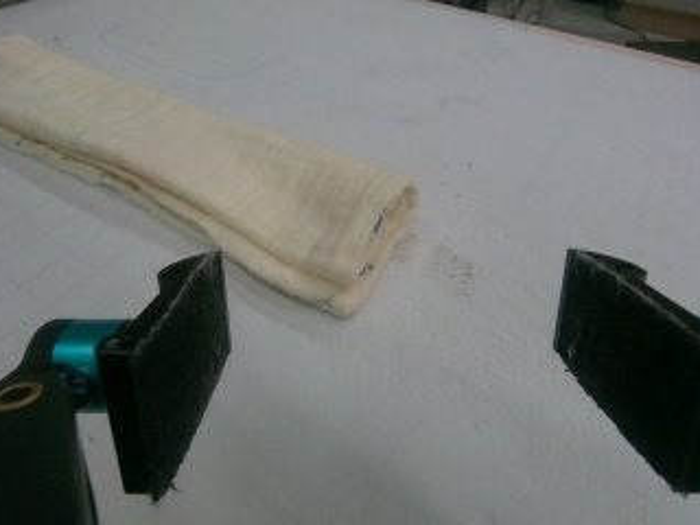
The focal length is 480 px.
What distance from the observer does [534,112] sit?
1.007 feet

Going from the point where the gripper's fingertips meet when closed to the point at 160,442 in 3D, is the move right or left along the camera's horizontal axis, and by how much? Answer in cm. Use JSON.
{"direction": "left", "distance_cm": 3.7}

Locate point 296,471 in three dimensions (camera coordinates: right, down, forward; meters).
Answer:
(-0.017, 0.065, 0.147)

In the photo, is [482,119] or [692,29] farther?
[692,29]

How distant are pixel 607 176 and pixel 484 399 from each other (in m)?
0.164

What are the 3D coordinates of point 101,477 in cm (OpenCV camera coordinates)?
(-7.5, 6.5, 14.2)

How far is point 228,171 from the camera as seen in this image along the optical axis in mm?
222

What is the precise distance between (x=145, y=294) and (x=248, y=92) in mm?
174

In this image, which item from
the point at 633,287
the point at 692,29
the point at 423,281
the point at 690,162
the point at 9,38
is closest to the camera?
the point at 633,287

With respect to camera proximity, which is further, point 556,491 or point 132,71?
point 132,71

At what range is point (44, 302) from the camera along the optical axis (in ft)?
0.616

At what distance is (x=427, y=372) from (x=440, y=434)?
23mm

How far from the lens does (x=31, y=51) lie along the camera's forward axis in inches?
11.81

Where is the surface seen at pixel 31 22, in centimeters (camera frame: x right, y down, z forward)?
(-26.3, -19.8, 38.5)

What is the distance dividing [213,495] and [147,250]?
11.3 cm

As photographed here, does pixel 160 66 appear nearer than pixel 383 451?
No

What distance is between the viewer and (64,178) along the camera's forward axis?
0.244m

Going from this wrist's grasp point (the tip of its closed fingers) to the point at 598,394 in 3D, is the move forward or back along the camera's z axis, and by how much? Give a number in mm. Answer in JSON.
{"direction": "back", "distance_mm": 19}

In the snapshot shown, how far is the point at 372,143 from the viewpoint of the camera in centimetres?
27.6

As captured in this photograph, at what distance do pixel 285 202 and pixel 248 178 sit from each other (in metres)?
0.024

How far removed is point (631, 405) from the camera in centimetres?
8.5

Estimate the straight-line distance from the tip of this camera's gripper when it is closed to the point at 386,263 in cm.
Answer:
9.7

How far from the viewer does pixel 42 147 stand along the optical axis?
254 millimetres

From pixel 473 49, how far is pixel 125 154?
281mm

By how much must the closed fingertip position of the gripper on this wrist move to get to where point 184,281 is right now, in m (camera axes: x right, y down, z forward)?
(-0.038, -0.003, -0.024)

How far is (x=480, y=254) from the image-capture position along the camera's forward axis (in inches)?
8.51

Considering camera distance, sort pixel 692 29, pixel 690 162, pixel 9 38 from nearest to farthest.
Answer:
1. pixel 690 162
2. pixel 9 38
3. pixel 692 29
